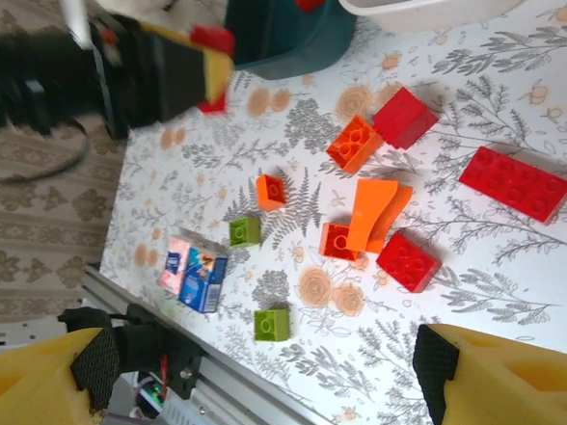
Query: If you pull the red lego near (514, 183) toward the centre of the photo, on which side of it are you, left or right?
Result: left
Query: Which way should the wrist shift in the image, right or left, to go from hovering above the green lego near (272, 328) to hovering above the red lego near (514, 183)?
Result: right
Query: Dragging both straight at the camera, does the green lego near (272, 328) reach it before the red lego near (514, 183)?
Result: no
